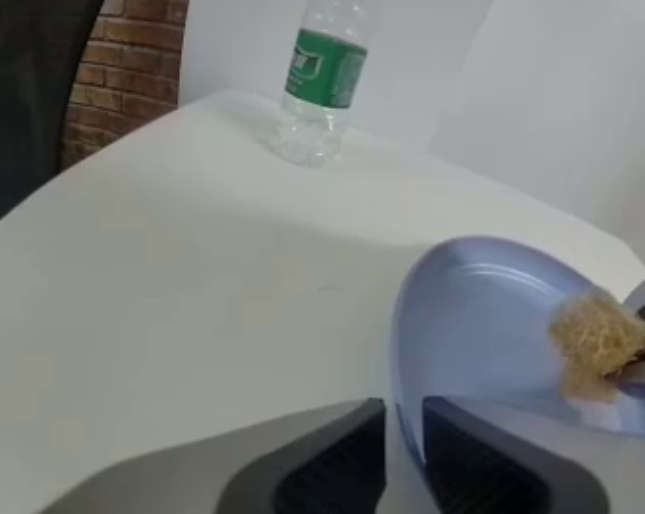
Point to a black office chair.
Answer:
(12, 34)

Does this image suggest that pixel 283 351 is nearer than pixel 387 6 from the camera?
Yes

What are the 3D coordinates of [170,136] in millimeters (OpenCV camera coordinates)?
(-150, -114, 270)

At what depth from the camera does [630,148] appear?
0.323 m

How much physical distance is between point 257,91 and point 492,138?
14.16 inches

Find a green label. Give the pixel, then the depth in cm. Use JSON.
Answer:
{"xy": [330, 44], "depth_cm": 20.7}

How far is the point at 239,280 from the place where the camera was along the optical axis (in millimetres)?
170

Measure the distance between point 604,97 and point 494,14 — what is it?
22.1cm

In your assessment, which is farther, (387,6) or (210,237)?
(387,6)

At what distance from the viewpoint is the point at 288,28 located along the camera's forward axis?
34.9 cm

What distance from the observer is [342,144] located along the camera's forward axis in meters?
0.351

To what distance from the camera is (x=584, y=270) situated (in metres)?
0.279

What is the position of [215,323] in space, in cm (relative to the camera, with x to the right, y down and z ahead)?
(-5.4, 3.3, 14.7)

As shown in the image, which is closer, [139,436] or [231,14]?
[139,436]

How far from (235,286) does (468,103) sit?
0.396 m

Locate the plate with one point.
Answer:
(498, 331)

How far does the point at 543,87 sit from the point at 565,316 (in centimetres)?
38.9

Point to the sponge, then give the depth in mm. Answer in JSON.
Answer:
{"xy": [596, 337], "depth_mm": 99}

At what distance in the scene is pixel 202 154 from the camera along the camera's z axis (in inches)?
10.19

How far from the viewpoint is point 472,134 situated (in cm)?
38.7

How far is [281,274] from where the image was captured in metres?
0.181
